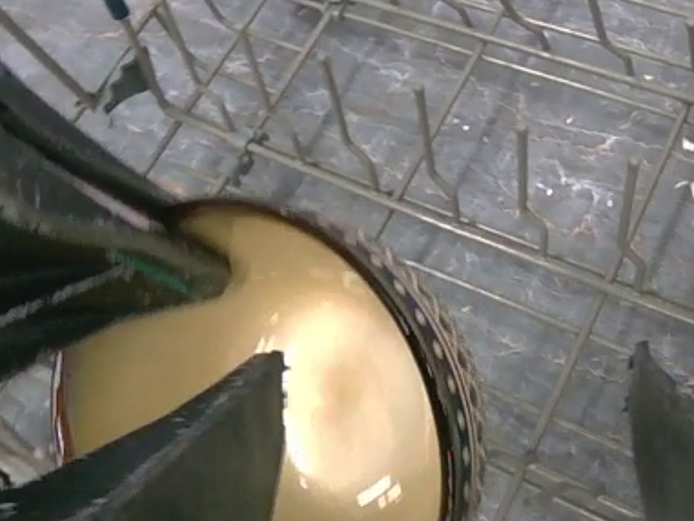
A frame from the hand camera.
The z-distance from the camera to the surface at (525,414) is 36 cm.
The camera's distance to the surface at (217,204) comes out to 18 cm.
The surface at (204,363) has a depth from the camera of 20 cm.
In this image, the depth of the surface at (208,305) is roughly 20 cm.
The surface at (578,365) appears at a camera distance of 36 cm.
Checking the surface at (316,516) against the surface at (547,374), the farther from the camera turns out to be the surface at (547,374).
